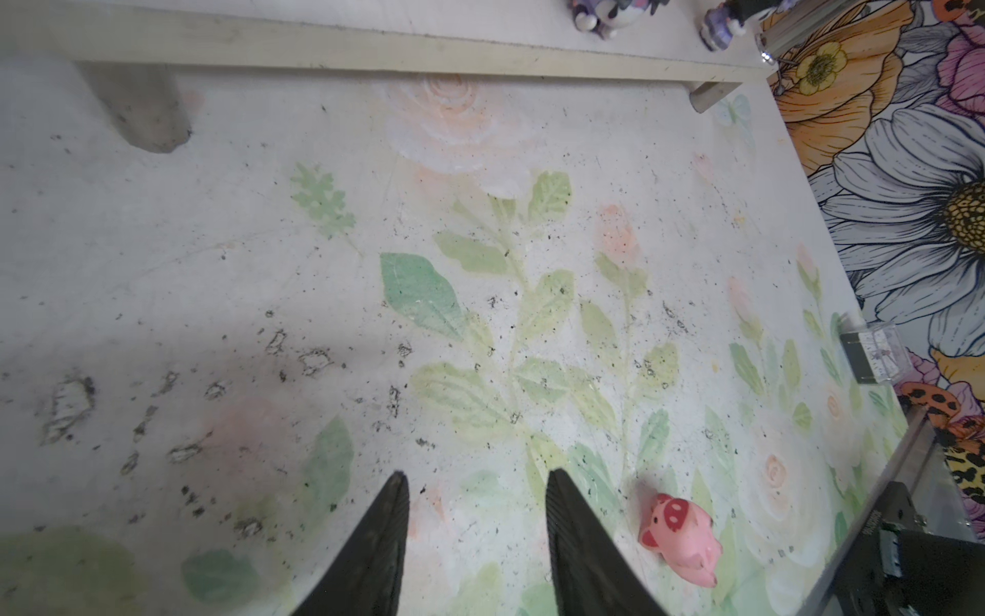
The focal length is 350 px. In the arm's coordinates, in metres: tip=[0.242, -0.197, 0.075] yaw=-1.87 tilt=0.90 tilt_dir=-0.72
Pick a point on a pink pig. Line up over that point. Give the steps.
Pink pig: at (675, 535)
Going straight down, the gripper lands at: (407, 470)
Gap right in the picture: about 0.141 m
Gap up in the picture: about -0.035 m
Picture right, in the arm's axes = (cos(yaw), sin(yaw)) = (cos(-1.87), sin(-1.87)) = (-0.295, -0.956)
Picture up, in the arm's axes = (-sin(yaw), cos(yaw)) = (0.956, -0.295)
Move = gap right * picture right + gap up * picture up = 0.141 * (-0.295, -0.956) + (-0.035) * (0.956, -0.295) = (-0.075, -0.124) m
Target = tip + move = (0.242, -0.197) + (-0.075, -0.124) = (0.167, -0.321) m
Distance to move = sqrt((-0.075)^2 + (-0.124)^2) = 0.145 m
Lined up already (within 0.02 m)? 0.145 >= 0.02, so no
